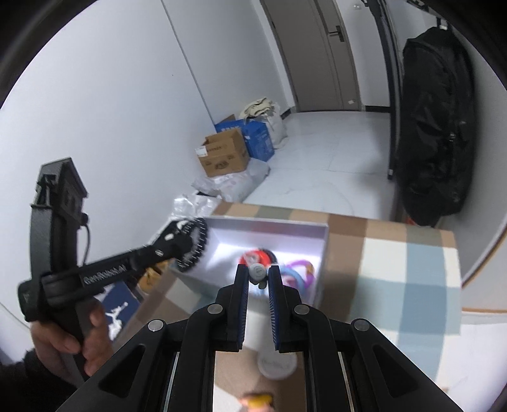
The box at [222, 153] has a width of 28.8 centimeters.
